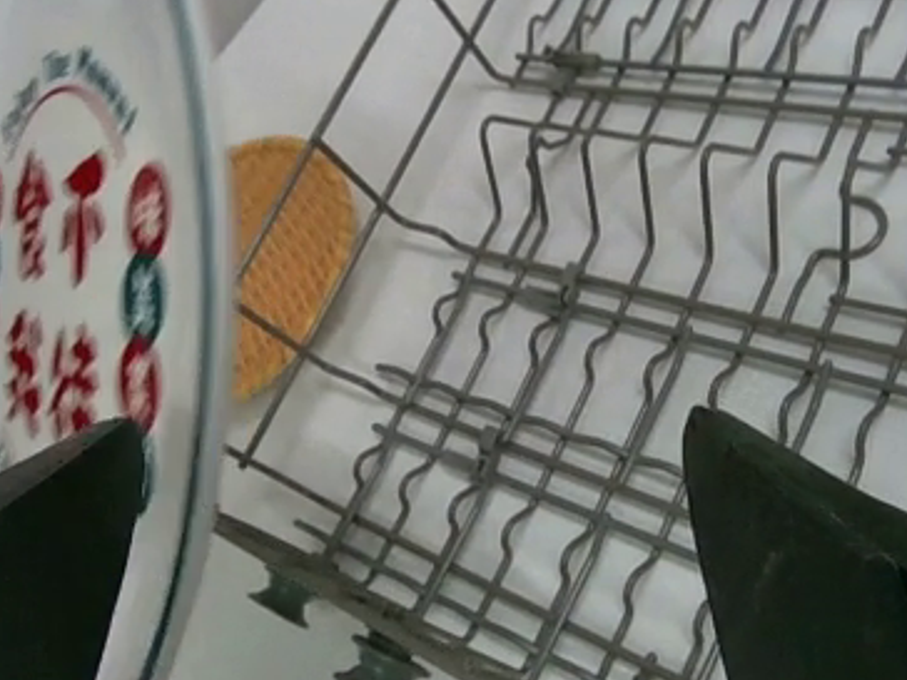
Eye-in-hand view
**Question:** If you swept your gaze across the photo from one side edge to the other, which edge, right or left, should you start from to reach the white plate near 56,280 as early as possible?
**Answer:** Left.

**Question:** If a spotlight crossed the photo starting at the left edge, would it light the rack near 786,90 before or after lighting the centre?
**Answer:** After.

